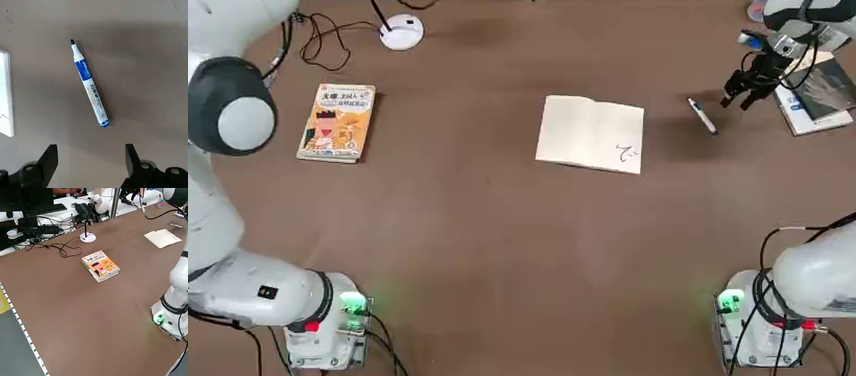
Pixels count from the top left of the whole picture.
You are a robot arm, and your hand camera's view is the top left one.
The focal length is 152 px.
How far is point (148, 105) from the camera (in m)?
0.207
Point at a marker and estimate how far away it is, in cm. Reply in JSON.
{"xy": [90, 88], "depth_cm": 21.3}
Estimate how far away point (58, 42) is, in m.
0.222
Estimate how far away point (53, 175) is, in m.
0.372
